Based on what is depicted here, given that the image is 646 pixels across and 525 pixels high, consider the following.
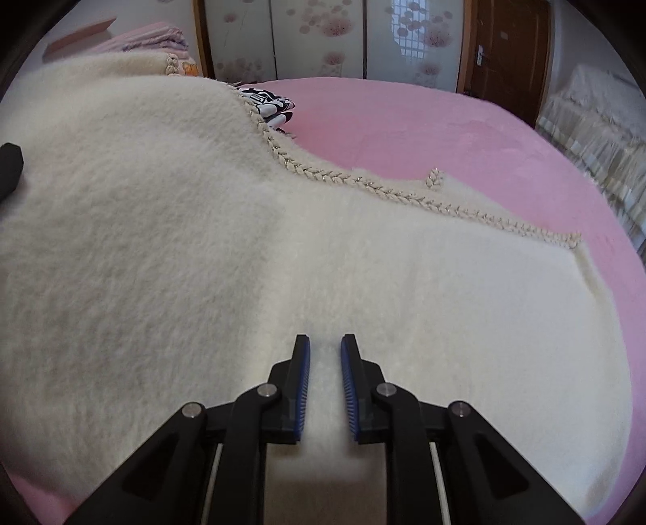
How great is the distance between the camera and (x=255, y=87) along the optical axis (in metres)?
0.927

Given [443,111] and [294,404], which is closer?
[294,404]

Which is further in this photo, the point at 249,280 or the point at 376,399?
the point at 249,280

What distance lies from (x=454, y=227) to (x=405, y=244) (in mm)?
53

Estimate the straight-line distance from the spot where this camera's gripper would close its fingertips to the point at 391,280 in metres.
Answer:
0.054

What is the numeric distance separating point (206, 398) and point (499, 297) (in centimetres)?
18.2

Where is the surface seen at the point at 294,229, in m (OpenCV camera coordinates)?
(-0.019, -0.032, 0.162)

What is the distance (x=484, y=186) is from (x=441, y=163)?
0.070 metres

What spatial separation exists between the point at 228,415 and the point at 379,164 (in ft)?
1.013

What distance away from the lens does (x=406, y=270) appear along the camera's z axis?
14.6 cm

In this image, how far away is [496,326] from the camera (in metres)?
0.124

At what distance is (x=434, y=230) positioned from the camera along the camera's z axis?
0.551 feet

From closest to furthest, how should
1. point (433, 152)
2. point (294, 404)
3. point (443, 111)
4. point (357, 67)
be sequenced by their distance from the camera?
1. point (294, 404)
2. point (433, 152)
3. point (443, 111)
4. point (357, 67)

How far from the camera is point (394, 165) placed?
0.286 meters

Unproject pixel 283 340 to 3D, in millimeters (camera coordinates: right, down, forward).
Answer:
(-19, 31, 119)

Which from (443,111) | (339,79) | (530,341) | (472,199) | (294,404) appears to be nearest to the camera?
(294,404)

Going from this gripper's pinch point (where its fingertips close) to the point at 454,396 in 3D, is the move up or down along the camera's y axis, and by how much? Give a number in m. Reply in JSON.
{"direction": "down", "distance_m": 0.025}

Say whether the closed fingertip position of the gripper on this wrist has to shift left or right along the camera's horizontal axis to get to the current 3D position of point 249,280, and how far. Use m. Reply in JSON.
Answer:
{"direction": "left", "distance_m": 0.041}

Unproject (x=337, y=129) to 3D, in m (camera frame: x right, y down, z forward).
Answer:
(0.026, -0.260, 0.383)

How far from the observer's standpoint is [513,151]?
14.10 inches

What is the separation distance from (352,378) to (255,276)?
3.17 inches

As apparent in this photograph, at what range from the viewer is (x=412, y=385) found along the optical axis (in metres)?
0.108

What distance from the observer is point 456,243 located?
0.162 m

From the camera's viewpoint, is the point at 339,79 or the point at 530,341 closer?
the point at 530,341

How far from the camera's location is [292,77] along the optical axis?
1.490 metres

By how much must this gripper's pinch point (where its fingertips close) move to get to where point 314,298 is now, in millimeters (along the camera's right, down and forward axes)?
(-6, -25, 3)
